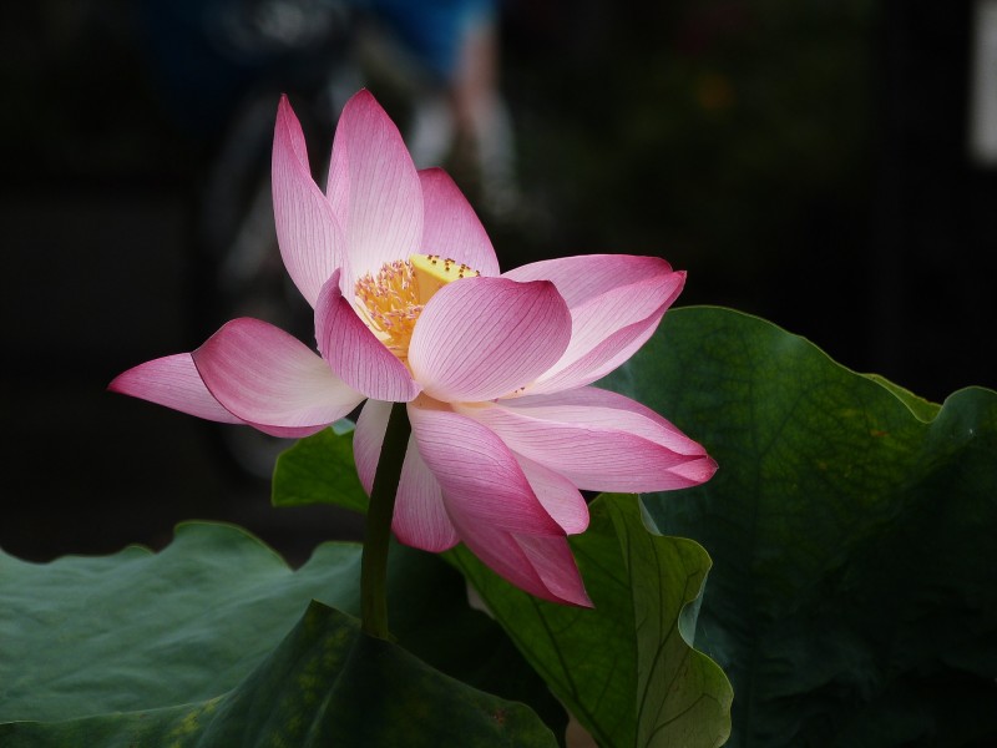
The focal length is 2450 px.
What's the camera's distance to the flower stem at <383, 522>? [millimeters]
780 millimeters.
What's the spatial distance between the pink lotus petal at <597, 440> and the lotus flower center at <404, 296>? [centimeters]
12.4 centimeters.
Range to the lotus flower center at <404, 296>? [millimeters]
872 millimeters.
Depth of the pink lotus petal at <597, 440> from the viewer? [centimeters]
77.8 centimeters.
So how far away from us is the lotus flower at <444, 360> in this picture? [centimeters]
78.8 centimeters.
